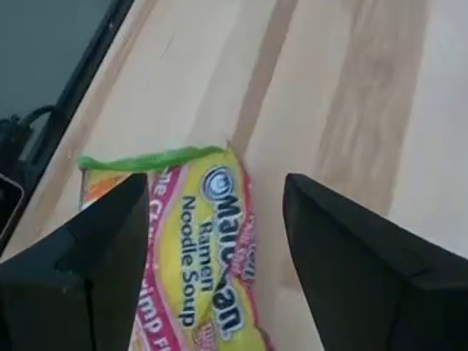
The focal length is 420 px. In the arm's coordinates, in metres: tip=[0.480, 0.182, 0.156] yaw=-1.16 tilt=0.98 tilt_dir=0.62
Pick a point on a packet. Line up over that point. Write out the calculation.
Packet: at (195, 307)
Going straight down, the gripper lands at: (279, 302)
Error right in the image: about -0.038 m
Error up in the image: about -0.007 m
Image right, in the arm's axes = (cos(yaw), sin(yaw)) = (cos(-1.16), sin(-1.16)) = (0.399, -0.917)
Image up, in the arm's axes = (-sin(yaw), cos(yaw)) = (0.917, 0.399)
Move = error right * image right + error up * image up = -0.038 * (0.399, -0.917) + (-0.007) * (0.917, 0.399) = (-0.022, 0.032) m
Goal = tip + move = (0.480, 0.182) + (-0.022, 0.032) = (0.458, 0.214) m
Length of the move = sqrt((-0.022)^2 + 0.032^2) = 0.039 m
Already lined up (within 0.02 m)? 0.039 >= 0.02, so no
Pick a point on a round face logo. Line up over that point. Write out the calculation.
Round face logo: at (218, 182)
Going straight down, the gripper lands at: (279, 302)
Error right in the image: about -0.023 m
Error up in the image: about 0.059 m
Image right, in the arm's axes = (cos(yaw), sin(yaw)) = (cos(-1.16), sin(-1.16)) = (0.399, -0.917)
Image up, in the arm's axes = (-sin(yaw), cos(yaw)) = (0.917, 0.399)
Move = error right * image right + error up * image up = -0.023 * (0.399, -0.917) + 0.059 * (0.917, 0.399) = (0.045, 0.045) m
Goal = tip + move = (0.480, 0.182) + (0.045, 0.045) = (0.525, 0.227) m
Length of the move = sqrt(0.045^2 + 0.045^2) = 0.064 m
Already lined up (within 0.02 m)? 0.064 >= 0.02, so no
